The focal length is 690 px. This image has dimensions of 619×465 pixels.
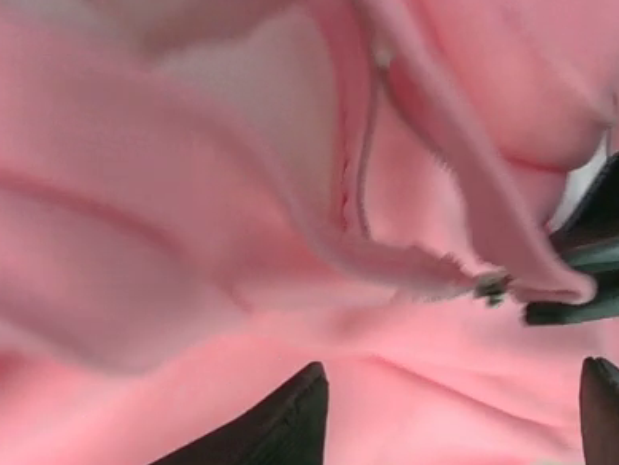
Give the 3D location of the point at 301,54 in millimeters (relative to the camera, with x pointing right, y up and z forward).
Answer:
(-1, 58, 235)

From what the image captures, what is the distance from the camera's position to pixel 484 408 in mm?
364

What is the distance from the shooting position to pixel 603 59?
18.1 cm

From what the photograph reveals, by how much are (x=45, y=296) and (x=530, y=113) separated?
0.399 feet

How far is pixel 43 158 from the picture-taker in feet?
0.534

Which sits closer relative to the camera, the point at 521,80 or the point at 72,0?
the point at 521,80

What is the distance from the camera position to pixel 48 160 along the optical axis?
0.535ft

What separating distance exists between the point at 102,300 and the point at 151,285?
0.011m

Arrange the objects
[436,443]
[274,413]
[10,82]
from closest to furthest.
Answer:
[274,413], [10,82], [436,443]

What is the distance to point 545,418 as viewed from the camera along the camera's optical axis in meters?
0.397

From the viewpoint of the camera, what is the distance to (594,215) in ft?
0.569

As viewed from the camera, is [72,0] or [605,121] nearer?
[605,121]

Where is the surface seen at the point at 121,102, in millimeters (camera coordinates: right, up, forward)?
(-40, 29, 168)

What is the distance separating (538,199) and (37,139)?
0.115 m

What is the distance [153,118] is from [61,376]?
104 millimetres

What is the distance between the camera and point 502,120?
17.4cm

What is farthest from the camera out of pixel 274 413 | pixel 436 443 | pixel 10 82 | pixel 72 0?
pixel 436 443

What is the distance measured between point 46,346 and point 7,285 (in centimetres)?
1.6

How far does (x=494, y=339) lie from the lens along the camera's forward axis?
1.076 feet

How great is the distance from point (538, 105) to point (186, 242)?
0.308 ft

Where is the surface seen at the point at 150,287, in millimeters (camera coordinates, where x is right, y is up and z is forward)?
(-36, -13, 171)

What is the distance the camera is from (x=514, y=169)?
17.3cm
